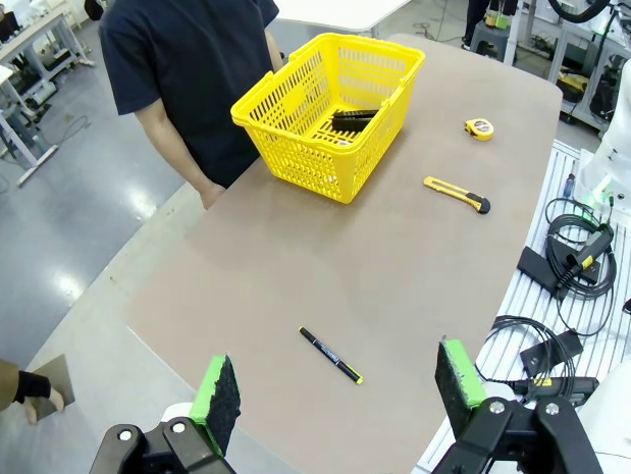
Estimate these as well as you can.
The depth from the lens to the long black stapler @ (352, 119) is 819 millimetres.
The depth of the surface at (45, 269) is 1878 millimetres.
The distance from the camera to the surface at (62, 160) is 2472 millimetres.
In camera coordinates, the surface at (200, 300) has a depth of 649 millimetres.
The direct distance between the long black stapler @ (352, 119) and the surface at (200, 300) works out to 515 millimetres.
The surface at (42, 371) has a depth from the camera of 1484 millimetres.
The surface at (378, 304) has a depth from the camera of 607 millimetres.
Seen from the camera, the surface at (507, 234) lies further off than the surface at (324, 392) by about 112 millimetres.
